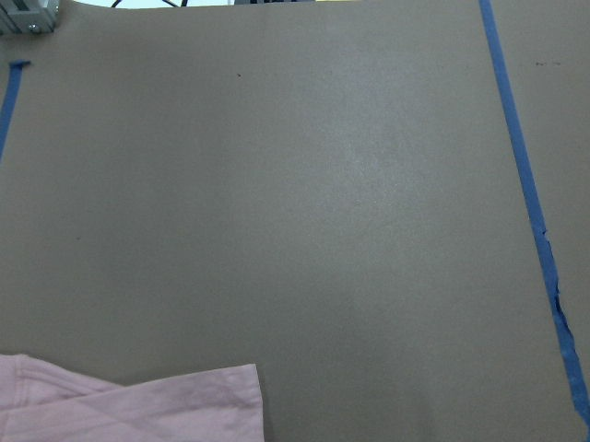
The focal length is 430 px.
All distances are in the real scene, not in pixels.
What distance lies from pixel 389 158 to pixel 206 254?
0.499ft

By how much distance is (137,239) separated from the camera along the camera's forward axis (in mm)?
301

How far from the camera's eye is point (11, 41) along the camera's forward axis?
14.45 inches

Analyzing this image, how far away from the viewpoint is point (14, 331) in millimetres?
280

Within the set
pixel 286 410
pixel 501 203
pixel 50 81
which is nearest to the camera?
pixel 286 410

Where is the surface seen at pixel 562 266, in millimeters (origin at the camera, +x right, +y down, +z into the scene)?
(182, 32, 290)

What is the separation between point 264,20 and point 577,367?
1.159 feet

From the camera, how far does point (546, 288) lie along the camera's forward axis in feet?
0.936

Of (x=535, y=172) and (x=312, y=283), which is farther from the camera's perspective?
(x=535, y=172)

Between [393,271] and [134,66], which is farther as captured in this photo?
[134,66]

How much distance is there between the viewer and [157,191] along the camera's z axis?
0.314 m

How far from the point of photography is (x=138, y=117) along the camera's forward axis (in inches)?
13.30

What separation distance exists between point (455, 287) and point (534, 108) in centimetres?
16.5

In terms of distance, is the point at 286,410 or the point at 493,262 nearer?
the point at 286,410

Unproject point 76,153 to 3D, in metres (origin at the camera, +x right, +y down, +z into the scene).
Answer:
(-0.168, -0.051, 0.327)

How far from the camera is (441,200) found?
309mm

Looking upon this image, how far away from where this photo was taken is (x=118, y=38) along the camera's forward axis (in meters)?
0.367

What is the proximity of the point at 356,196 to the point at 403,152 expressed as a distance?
0.172 ft

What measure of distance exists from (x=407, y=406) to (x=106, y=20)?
39.0 cm

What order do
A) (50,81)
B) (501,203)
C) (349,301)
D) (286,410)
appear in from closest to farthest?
(286,410), (349,301), (501,203), (50,81)

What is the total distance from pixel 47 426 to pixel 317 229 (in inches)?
8.26

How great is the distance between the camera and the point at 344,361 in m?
0.270

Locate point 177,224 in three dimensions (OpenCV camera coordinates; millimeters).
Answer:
(-85, 3, 305)
